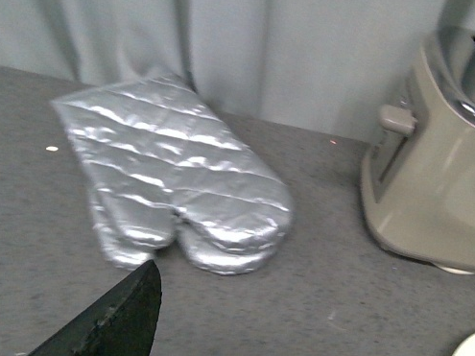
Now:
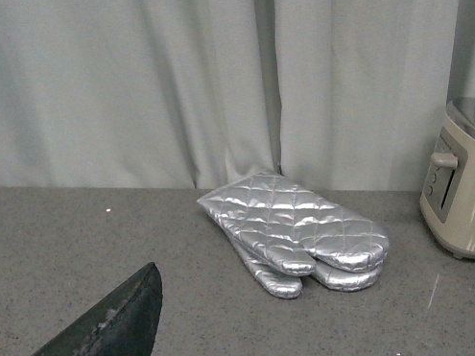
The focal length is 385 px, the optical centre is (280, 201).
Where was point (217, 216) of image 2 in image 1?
[67, 131]
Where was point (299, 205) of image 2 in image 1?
[195, 136]
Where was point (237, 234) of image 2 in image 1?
[84, 165]
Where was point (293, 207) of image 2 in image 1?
[185, 137]
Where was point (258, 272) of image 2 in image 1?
[98, 225]
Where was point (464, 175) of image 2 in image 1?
[419, 147]
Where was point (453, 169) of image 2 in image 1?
[405, 136]
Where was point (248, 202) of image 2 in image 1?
[124, 118]
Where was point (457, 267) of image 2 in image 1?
[379, 261]
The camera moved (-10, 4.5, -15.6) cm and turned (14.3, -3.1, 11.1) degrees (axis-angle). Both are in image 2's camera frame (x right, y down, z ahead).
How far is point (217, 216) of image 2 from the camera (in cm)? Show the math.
In image 1: (67, 131)
Lens distortion: small
Without the rotation = (67, 131) rotated by (-14.3, 3.1, -11.1) degrees = (94, 267)
Shift in x = 94 - 217 = -123 px
Pixels from centre = 94 - 280 = -186 px
Depth = (focal length · move right - pixels from centre · move ahead) / shift = (385 · (-10) - (-186) · (-15.6)) / (-123) = (-3850 - 2901.6) / (-123) = -6751.6 / (-123) = 54.9 cm
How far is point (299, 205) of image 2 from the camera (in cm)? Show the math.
In image 1: (195, 136)
Lens distortion: small
Without the rotation = (195, 136) rotated by (-14.3, 3.1, -11.1) degrees = (216, 248)
Shift in x = 216 - 299 = -83 px
Pixels from centre = 216 - 280 = -64 px
Depth = (focal length · move right - pixels from centre · move ahead) / shift = (385 · (-10) - (-64) · (-15.6)) / (-83) = (-3850 - 998.4) / (-83) = -4848.4 / (-83) = 58.4 cm
